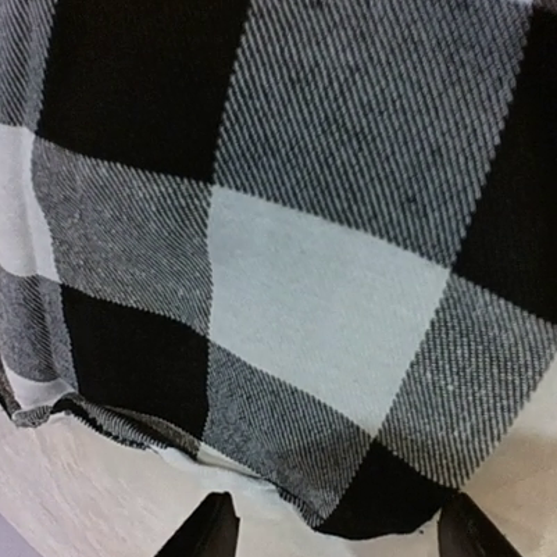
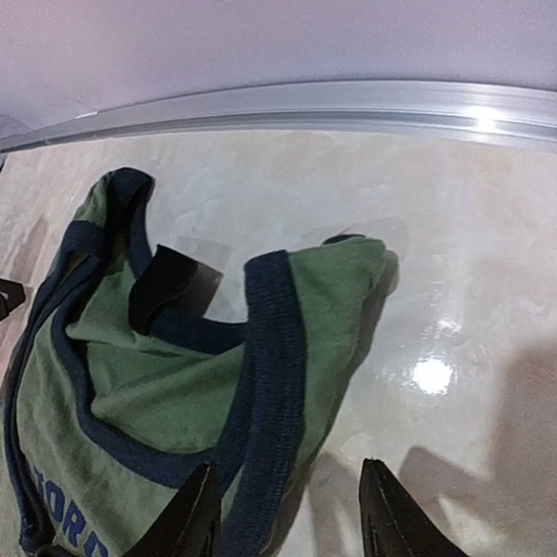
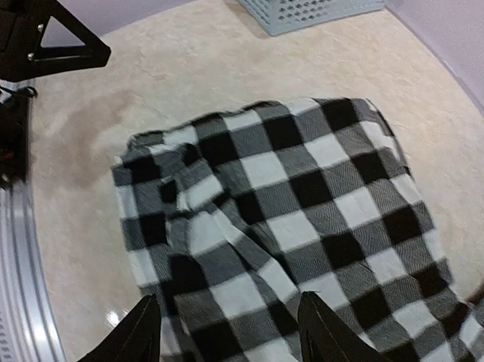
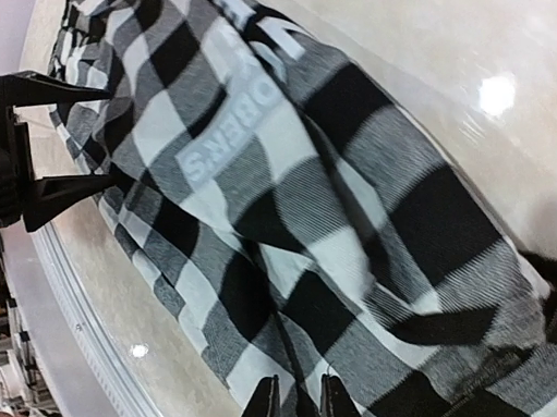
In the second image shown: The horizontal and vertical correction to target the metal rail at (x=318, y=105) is 1.7 cm to the right and 8.8 cm up.
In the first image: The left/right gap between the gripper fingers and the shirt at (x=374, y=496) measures 0.8 cm to the right.
